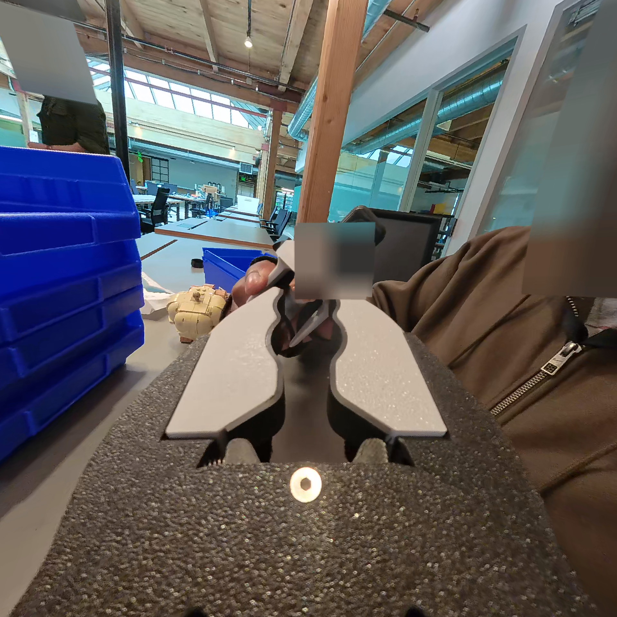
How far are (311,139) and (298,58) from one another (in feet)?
13.845

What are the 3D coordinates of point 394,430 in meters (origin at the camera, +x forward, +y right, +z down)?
(0.063, 0.021, 0.030)

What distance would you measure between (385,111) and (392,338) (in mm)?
4377

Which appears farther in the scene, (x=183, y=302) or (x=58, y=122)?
(x=58, y=122)

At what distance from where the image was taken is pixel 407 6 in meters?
2.884

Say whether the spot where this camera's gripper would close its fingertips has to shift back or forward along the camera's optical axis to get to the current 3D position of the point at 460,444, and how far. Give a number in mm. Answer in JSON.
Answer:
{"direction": "back", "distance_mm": 84}

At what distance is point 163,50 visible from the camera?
4.468 metres

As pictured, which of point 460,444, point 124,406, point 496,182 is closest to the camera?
point 460,444

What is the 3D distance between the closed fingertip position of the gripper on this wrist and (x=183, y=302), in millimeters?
266

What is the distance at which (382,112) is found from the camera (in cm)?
353.0

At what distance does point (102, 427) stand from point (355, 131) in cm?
534.4

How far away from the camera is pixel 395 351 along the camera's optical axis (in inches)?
3.40

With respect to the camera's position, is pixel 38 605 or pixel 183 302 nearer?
pixel 38 605

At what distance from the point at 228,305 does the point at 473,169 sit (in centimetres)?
244.7

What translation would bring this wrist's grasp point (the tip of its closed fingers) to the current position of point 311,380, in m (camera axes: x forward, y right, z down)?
(0.210, 0.005, 0.107)

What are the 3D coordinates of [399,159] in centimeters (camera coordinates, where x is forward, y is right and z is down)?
(390.4, 137.4, -225.1)

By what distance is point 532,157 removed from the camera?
5.797 ft

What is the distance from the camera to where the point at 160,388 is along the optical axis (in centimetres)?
7.4

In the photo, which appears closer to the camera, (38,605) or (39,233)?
(38,605)

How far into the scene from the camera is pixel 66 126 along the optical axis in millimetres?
1416

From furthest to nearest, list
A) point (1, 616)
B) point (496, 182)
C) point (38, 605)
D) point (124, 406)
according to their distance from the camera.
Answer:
1. point (496, 182)
2. point (124, 406)
3. point (1, 616)
4. point (38, 605)

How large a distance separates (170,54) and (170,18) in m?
0.671

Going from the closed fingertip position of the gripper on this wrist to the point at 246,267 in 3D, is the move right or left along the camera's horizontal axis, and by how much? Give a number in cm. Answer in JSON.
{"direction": "left", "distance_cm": 21.8}

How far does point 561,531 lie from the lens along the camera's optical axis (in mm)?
178

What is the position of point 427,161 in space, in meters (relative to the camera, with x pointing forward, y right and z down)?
(4.041, 1.859, -2.295)

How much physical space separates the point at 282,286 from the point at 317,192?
159.6 centimetres

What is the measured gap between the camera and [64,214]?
0.187 meters
